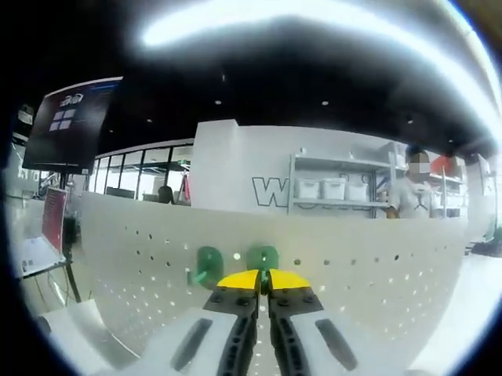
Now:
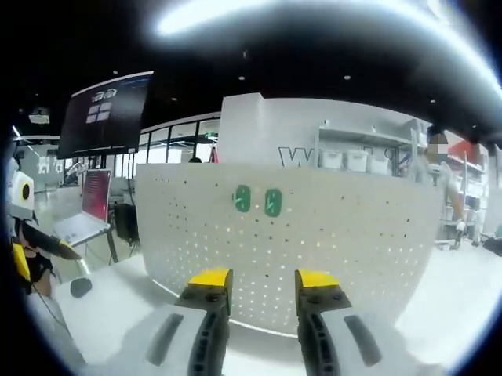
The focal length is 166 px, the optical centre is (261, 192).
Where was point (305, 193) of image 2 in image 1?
[326, 261]
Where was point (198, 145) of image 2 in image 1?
[170, 172]
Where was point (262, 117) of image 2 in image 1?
[236, 145]
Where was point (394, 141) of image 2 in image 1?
[372, 165]
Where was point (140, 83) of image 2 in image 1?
[106, 90]
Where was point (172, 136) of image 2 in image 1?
[146, 161]
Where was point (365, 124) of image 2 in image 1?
[342, 150]
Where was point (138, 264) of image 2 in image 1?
[96, 312]
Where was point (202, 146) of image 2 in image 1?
[174, 174]
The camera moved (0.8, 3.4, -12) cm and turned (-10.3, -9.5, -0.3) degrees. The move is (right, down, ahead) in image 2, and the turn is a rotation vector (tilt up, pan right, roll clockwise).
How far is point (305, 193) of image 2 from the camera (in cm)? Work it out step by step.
Match in image 1: (326, 261)
Lens distortion: too large to triangulate
Depth ≈ 24.1 cm
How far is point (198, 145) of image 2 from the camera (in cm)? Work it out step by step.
Match in image 1: (170, 172)
Lens distortion: too large to triangulate
Depth ≈ 383.8 cm
